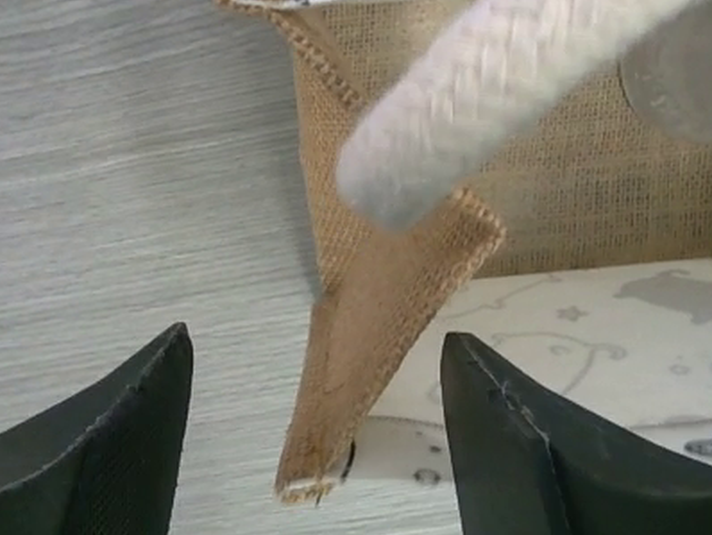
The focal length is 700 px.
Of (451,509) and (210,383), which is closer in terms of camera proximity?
(210,383)

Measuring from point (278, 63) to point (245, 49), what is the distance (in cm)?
1.3

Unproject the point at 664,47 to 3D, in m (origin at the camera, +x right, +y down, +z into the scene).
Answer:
(0.103, -0.073, 0.234)

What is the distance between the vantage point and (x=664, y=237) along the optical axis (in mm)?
286

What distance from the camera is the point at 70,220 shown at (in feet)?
0.94

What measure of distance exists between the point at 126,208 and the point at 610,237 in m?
0.20

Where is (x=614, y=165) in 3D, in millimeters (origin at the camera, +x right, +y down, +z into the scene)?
(102, -40, 278)

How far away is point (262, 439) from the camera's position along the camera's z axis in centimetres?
31.7

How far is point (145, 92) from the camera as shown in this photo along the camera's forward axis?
27.0 centimetres

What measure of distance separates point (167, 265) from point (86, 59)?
3.42 inches

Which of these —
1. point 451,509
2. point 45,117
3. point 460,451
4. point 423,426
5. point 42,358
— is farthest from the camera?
point 451,509

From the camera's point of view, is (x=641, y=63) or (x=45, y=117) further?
(x=45, y=117)

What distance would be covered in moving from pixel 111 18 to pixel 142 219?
0.257ft

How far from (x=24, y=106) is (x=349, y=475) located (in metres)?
0.21

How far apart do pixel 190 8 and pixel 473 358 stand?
19.7cm

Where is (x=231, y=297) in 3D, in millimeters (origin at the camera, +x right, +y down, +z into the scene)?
(-53, 13, 296)

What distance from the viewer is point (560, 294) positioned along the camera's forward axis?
257mm

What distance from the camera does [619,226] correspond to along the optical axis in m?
0.28

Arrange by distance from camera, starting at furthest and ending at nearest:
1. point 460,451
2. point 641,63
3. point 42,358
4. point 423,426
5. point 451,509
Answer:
point 451,509
point 42,358
point 641,63
point 423,426
point 460,451

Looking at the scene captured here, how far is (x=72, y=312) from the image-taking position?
297 millimetres

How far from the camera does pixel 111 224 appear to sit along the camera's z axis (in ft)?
0.94

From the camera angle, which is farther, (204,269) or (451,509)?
(451,509)

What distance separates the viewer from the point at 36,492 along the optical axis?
2.61 inches
